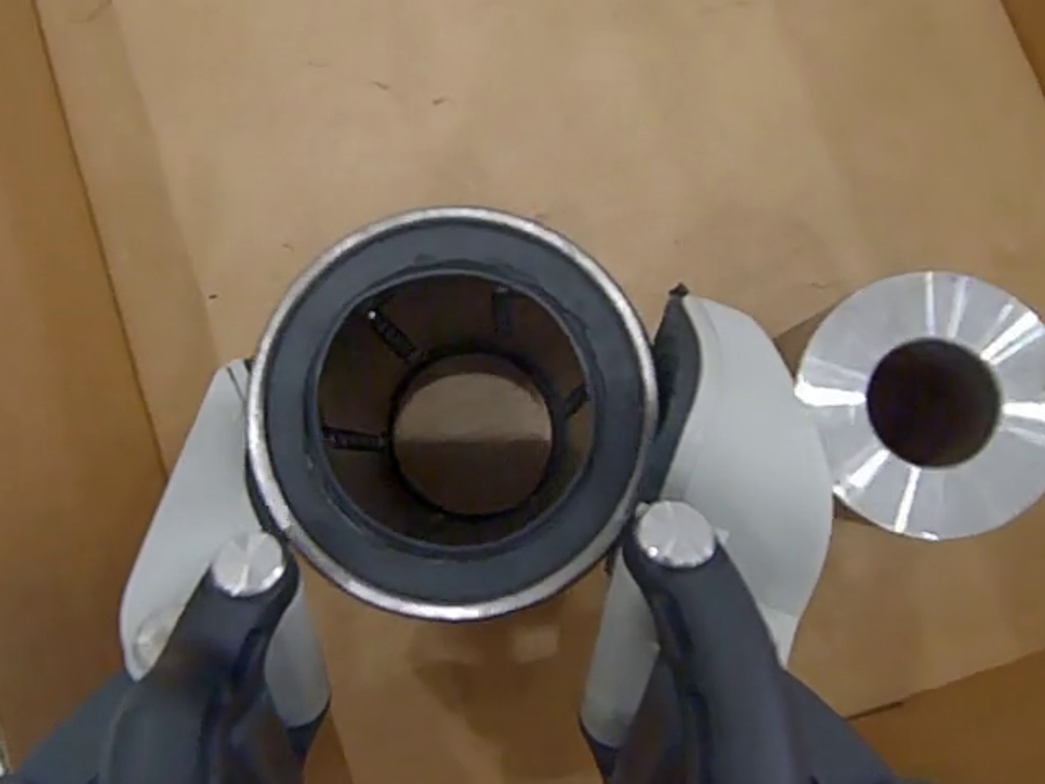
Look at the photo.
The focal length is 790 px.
Q1. Determine the physical width of the cylindrical metal bearing located at (456, 380).
A1. 52 mm

Q2. I want to know how far the cylindrical metal bearing located at (456, 380) is from the camera.
A2. 159 mm

